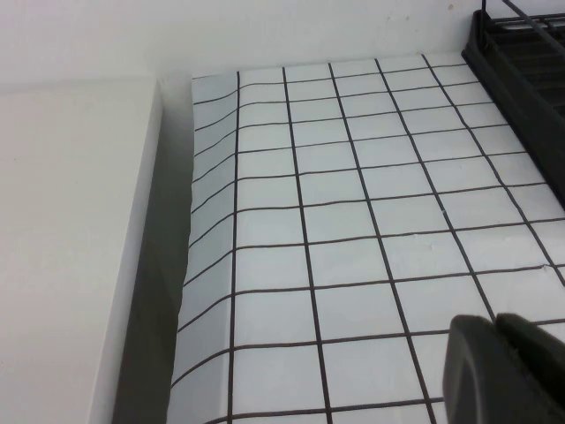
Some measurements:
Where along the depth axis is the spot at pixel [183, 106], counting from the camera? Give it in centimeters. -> 71.1 centimeters, roughly.
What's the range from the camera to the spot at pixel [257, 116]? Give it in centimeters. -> It's about 61.1 centimeters away.
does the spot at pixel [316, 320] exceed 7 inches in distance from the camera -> yes
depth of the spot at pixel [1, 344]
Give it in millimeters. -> Approximately 383 millimeters.
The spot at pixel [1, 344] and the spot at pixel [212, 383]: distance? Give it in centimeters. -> roughly 15.6 centimeters
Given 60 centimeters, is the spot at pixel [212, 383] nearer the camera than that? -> yes
